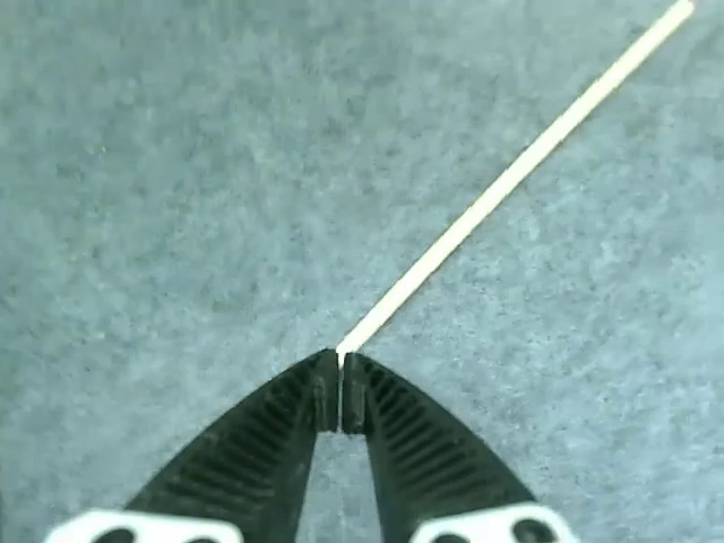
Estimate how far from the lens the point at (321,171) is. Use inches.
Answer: 5.7 inches
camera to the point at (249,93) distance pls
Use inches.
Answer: 5.5 inches
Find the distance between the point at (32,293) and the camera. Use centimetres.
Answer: 15.0 centimetres
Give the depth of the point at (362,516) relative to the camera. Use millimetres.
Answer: 168 millimetres
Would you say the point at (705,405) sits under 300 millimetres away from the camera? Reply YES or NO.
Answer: YES
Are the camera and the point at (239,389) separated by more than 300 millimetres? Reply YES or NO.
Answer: NO
